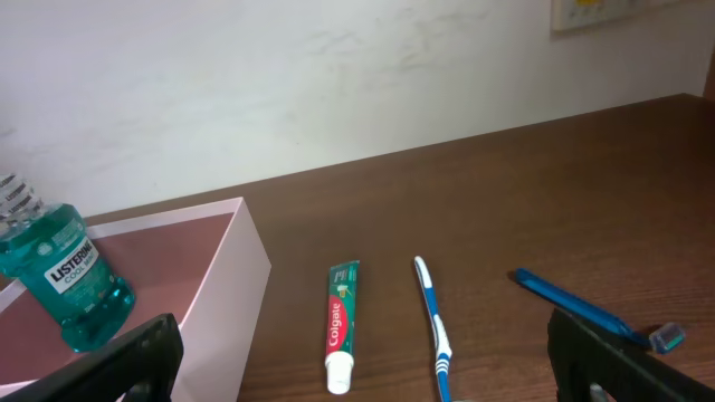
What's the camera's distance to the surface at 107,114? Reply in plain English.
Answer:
The picture puts the surface at 107,114 at a depth of 57.8 cm.
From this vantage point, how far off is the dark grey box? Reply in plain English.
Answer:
I don't see a dark grey box.
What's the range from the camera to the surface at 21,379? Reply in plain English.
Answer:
The surface at 21,379 has a depth from the camera of 30.5 cm.
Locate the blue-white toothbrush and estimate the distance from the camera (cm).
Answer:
440,337, 27.0 cm
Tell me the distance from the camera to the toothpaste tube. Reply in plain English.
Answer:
The range from the camera to the toothpaste tube is 29.2 cm.
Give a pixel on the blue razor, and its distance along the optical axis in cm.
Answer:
587,307, 27.4 cm
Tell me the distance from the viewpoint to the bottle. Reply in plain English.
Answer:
The depth of the bottle is 31.8 cm.
